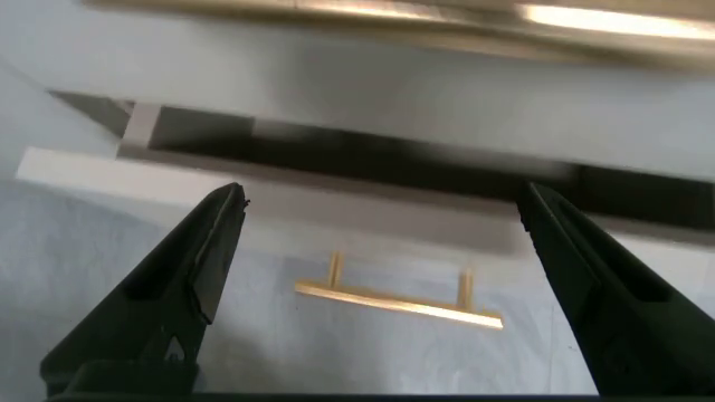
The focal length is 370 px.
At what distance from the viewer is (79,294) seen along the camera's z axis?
726mm

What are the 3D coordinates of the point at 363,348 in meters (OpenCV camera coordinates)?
(0.013, 0.259, 0.633)

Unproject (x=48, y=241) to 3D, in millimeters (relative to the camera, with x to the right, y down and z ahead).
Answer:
(-641, 87, 753)

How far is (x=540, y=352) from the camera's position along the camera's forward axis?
596 millimetres

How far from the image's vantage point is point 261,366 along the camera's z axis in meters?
0.650

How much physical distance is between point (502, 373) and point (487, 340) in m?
0.057

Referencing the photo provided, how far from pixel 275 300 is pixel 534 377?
0.459 meters

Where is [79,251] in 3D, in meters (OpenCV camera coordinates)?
(-0.568, 0.107, 0.743)

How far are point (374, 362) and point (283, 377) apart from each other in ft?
0.546

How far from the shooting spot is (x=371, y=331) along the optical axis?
0.635m

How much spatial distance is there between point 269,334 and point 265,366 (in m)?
0.056

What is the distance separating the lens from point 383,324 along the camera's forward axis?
0.634 meters

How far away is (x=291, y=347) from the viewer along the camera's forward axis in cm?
65.2

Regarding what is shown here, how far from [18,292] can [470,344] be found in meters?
0.891

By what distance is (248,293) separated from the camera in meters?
0.683

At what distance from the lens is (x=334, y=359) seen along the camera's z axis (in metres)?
0.637

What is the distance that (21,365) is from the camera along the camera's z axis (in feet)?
2.268

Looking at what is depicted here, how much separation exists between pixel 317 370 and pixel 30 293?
2.003 feet
